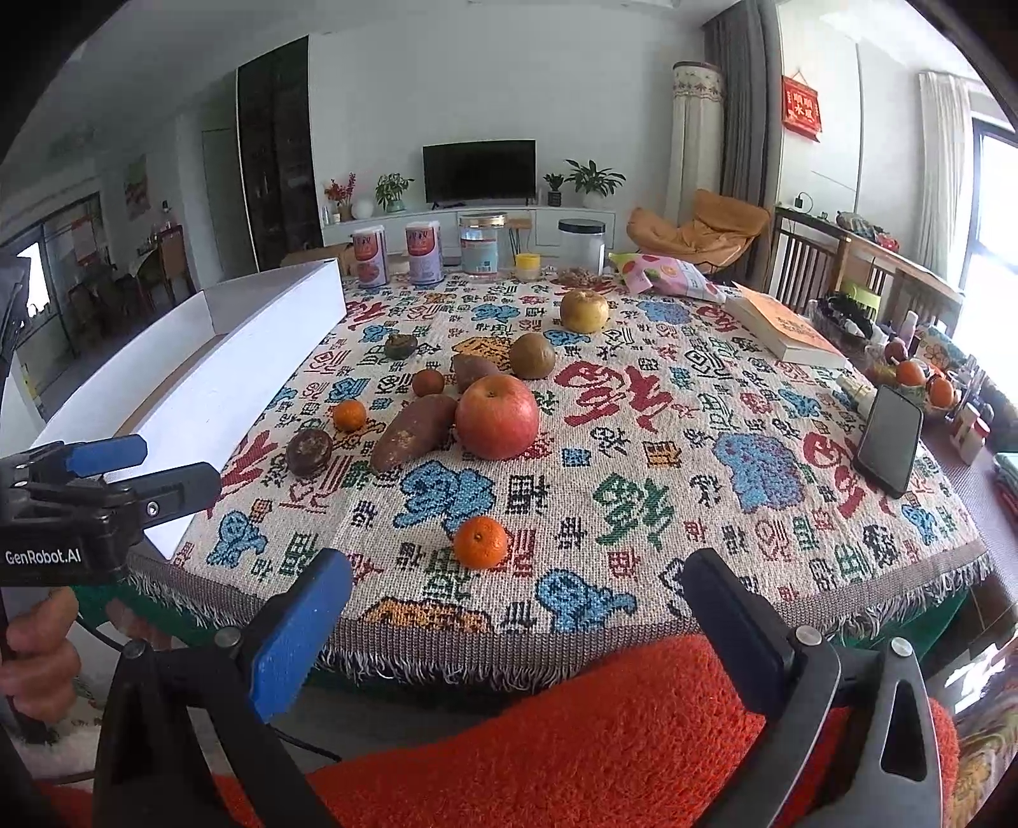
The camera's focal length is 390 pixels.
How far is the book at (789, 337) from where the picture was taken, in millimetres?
The depth is 442 mm.
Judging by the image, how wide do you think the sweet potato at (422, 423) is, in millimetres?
Best guess: 39 mm.
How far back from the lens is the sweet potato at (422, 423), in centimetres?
About 30.4 cm from the camera.
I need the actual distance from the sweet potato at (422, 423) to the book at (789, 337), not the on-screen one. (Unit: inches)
19.7 in or so.
